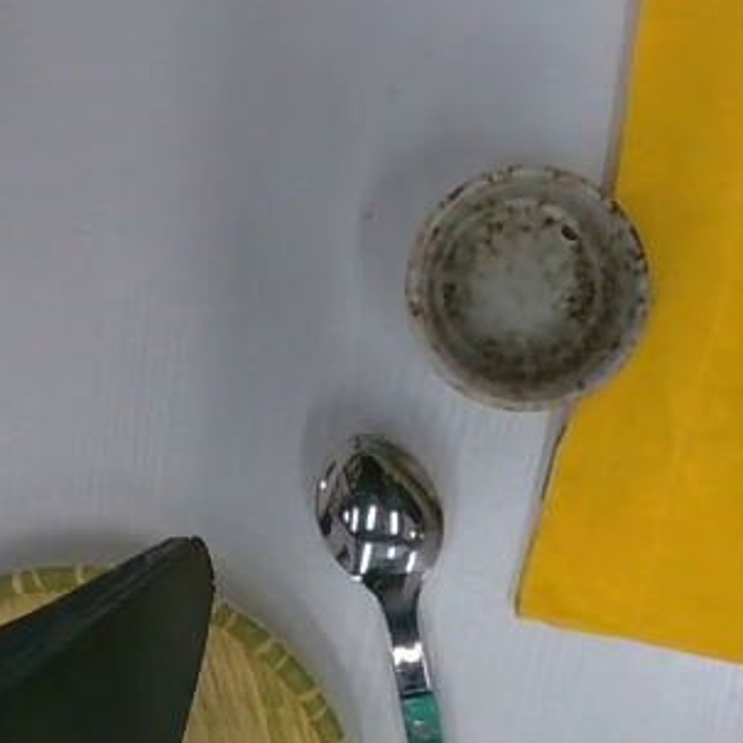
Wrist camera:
Please report the distance between the lens and the spoon at x=398, y=658. (in cm) Digits only.
33.6

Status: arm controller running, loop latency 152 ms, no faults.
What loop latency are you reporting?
152 ms

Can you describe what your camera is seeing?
I see a speckled round cup or small bowl beside a yellow cloth, a metal spoon with a green handle, and part of a round woven item behind a dark gripper finger, all on a white surface.

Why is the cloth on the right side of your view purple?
The cloth on the right isn't purple; it's yellow.

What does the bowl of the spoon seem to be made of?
Shiny metal

gripper aperture needed for the small cup at x=528, y=285 in cm? Digits only.
7.1

